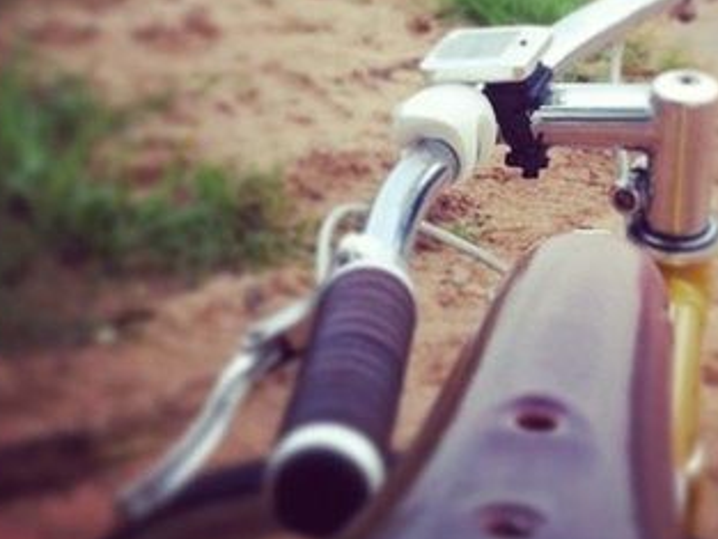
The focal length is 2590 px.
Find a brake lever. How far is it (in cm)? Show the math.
Position in the image: (216, 411)
Edges: (129, 519), (308, 294)
Apparent span = sqrt((308 - 129)**2 + (519 - 294)**2) = 288 px
Actual span ~ 9.9 cm
Depth = focal length * actual span / apparent span = 2590 * 9.9 / 288 = 89.0 cm
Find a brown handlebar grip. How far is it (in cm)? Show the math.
Position in the image: (342, 402)
Edges: (303, 535), (381, 267)
Apparent span = sqrt((381 - 303)**2 + (535 - 267)**2) = 279 px
Actual span ~ 9.0 cm
Depth = focal length * actual span / apparent span = 2590 * 9.0 / 279 = 83.5 cm
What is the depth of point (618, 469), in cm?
89.0
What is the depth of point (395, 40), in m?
1.220
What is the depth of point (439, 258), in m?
1.107
